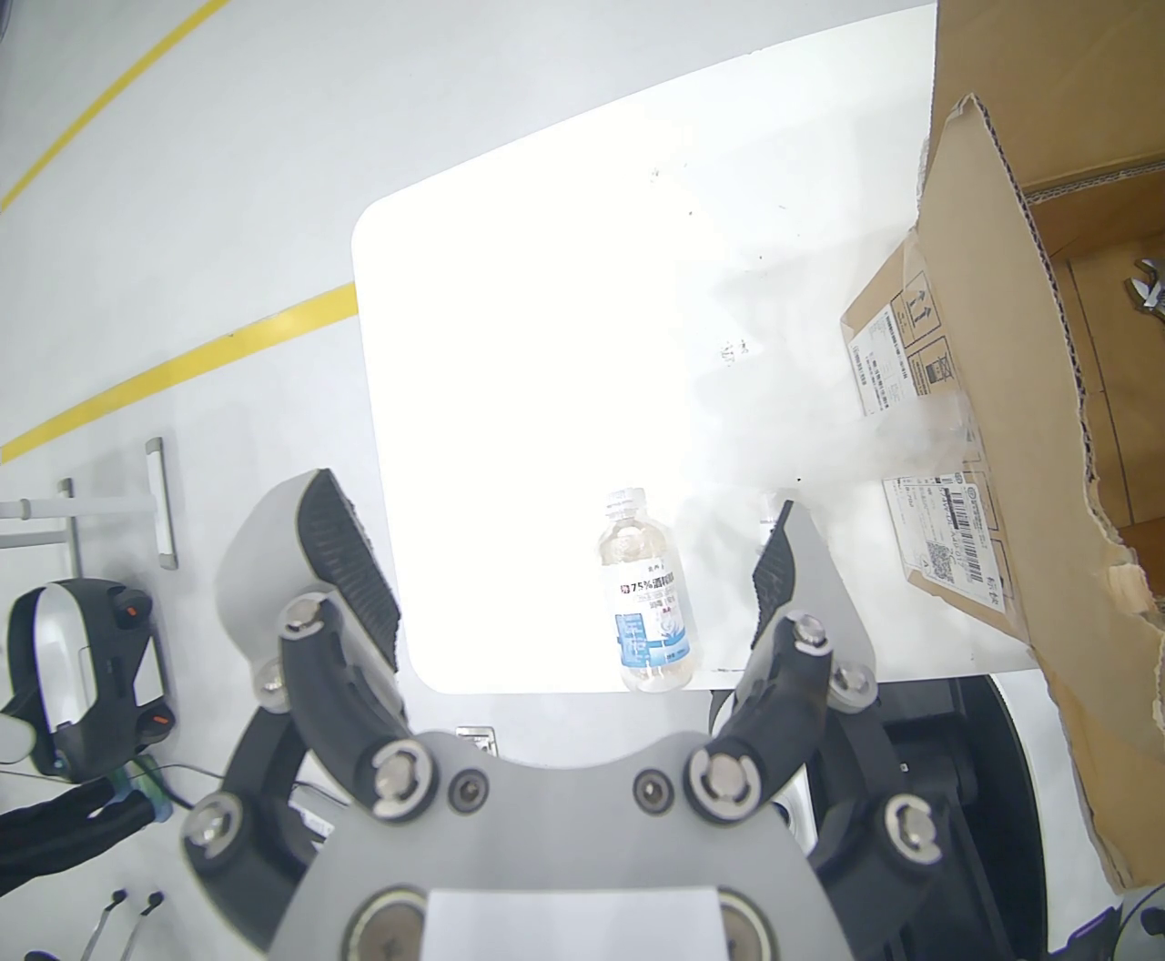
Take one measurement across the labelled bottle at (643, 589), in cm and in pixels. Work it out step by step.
Actual size ≈ 17.8 cm
Endpoints: (621, 490), (667, 691)
Size in pixels = √((667 − 621)² + (691 − 490)²) = 206 px
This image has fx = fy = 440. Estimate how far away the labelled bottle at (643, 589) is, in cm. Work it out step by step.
Depth = focal length × actual size / size in pixels = 440 × 17.8 / 206 = 38.0 cm
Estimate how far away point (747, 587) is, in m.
0.403
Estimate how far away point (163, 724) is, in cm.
149.0
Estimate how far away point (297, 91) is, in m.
1.377
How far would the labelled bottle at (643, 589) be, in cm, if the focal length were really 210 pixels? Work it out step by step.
Depth = focal length × actual size / size in pixels = 210 × 17.8 / 206 = 18.1 cm
